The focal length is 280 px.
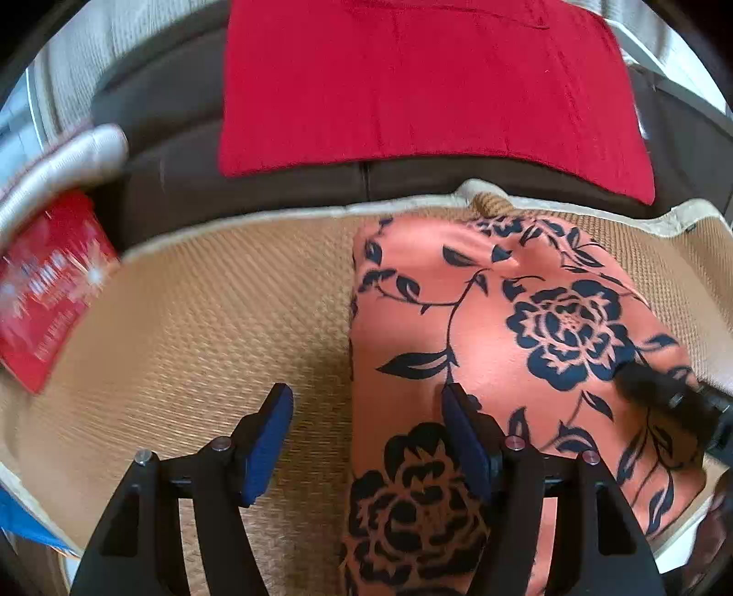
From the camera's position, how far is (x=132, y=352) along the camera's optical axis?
0.216 meters

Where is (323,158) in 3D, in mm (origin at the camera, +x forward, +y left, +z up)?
(348, 58, 218)

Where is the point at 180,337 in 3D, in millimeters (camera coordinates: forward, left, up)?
(222, 173, -21)

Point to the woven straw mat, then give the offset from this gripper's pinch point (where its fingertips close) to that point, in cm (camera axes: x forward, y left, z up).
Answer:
(206,321), offset (9.9, 14.5, 2.8)

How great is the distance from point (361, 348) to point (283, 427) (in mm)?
64

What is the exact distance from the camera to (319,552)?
11.9 centimetres

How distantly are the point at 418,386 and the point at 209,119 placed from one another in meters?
0.508

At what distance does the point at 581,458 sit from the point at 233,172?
1.540 ft

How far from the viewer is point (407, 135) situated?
333 millimetres

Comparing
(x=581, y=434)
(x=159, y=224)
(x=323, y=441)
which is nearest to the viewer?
(x=581, y=434)

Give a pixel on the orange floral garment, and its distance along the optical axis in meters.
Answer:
(481, 330), 0.138 meters

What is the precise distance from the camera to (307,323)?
0.223 m

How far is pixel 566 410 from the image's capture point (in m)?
0.107

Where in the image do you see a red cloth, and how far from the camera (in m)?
(412, 87), 0.304 m

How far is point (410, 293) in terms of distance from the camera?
0.162m

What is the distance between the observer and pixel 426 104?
1.024ft

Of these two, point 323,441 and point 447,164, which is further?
point 447,164

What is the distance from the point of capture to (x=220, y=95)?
12.49 inches

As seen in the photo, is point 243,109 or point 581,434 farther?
point 243,109

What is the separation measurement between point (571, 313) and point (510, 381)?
0.199 ft
